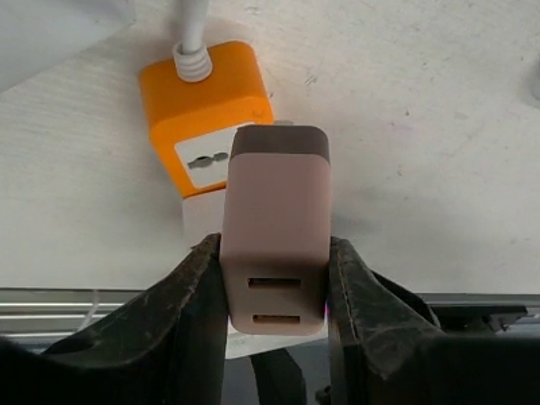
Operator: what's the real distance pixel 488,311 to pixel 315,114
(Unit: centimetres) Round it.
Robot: 46 centimetres
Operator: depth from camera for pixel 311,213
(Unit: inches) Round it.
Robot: 5 inches
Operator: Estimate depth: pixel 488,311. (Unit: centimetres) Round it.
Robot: 61 centimetres
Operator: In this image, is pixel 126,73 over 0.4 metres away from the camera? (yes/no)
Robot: no
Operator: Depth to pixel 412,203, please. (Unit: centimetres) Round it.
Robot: 37 centimetres
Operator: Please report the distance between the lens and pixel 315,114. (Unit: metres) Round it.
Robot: 0.26 metres
